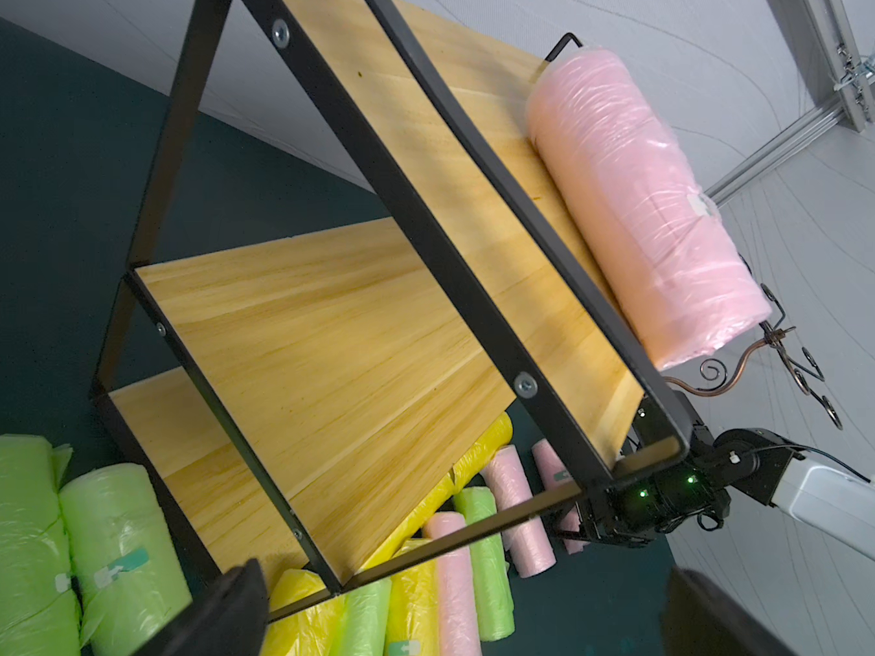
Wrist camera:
Question: What's the straight distance from the lime green roll at (133, 588) over to the yellow roll at (298, 642) in m? Leave out the unit.
Answer: 0.110

Question: Camera distance of the lime green roll at (133, 588) in m? Leave out the unit.
Answer: 0.270

Question: From the image, estimate how long the outer pink roll at (690, 297) really is. Measure in m. Leave out the unit.
Answer: 0.135

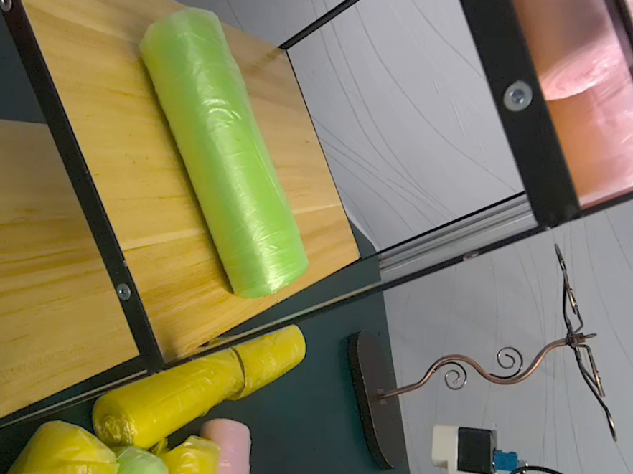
Question: Camera distance of the lime green roll at (202, 92) in m? Leave out the unit.
Answer: 0.247

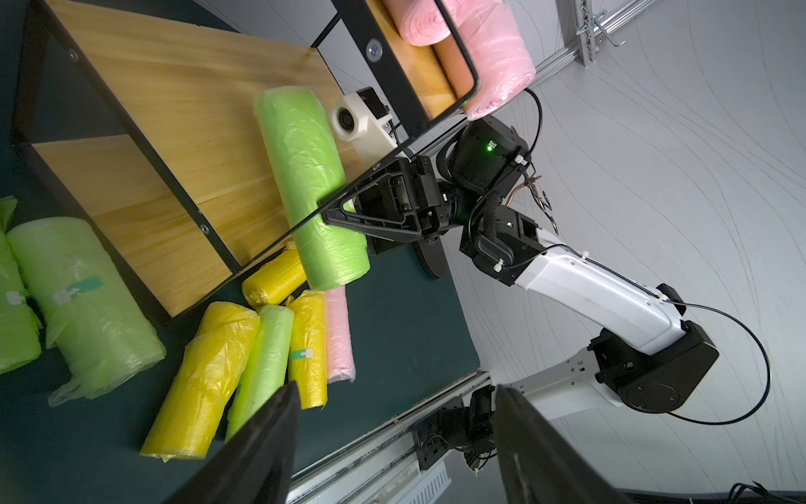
Question: Camera distance of the outer pink roll at (340, 347) in m? Leave out the unit.
Answer: 0.406

